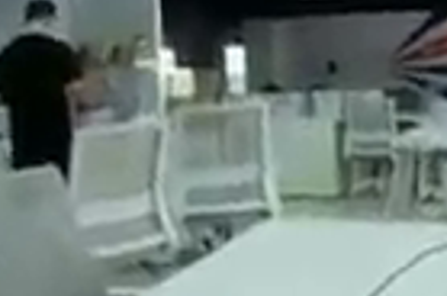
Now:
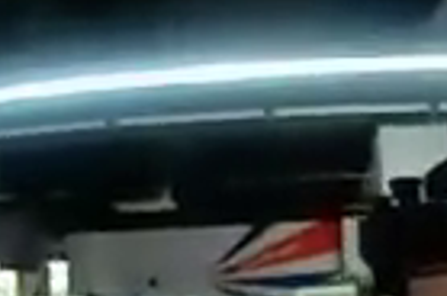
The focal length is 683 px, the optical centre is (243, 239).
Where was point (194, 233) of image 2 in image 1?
[375, 18]
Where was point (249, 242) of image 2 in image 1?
[431, 28]
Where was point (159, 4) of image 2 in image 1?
out of view
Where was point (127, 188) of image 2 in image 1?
out of view
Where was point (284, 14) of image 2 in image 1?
out of view
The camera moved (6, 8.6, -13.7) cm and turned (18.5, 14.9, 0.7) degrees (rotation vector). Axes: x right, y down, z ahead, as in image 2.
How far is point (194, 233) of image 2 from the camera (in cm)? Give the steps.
Match in image 1: (375, 18)
Lens distortion: too large to triangulate
Depth ≈ 542.6 cm
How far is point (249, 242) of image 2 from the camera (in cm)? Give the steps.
Match in image 1: (431, 28)
Lens distortion: too large to triangulate
Depth ≈ 537.6 cm
